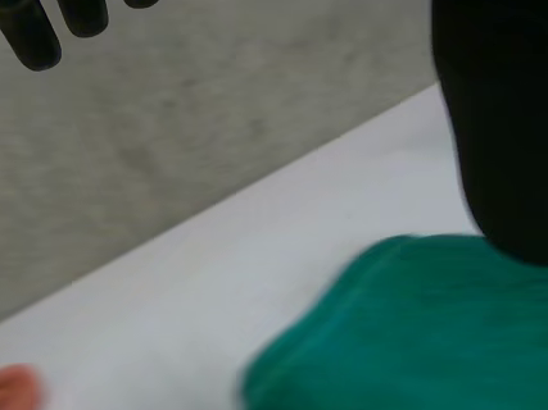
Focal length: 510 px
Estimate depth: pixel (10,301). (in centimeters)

57.6 centimeters

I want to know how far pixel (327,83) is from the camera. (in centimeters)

78.6 centimeters

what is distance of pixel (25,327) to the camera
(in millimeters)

530 millimeters

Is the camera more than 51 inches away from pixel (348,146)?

no

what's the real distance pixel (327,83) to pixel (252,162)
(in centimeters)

18.1 centimeters

